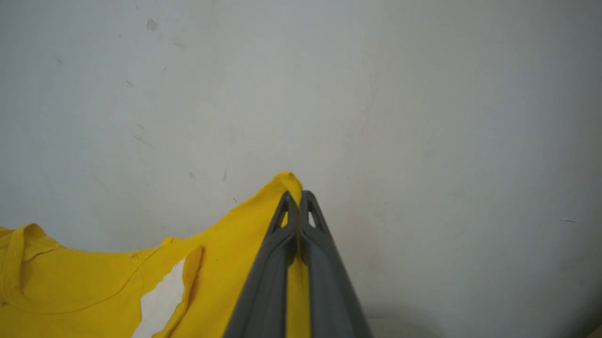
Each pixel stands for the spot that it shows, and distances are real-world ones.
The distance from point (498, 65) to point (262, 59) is 0.348 meters.
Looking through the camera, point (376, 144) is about 0.390 meters away.
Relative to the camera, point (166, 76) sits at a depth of 0.374 meters.
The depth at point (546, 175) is 0.386 meters.
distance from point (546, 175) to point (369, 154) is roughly 0.315 meters
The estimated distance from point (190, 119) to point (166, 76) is 0.076 meters.
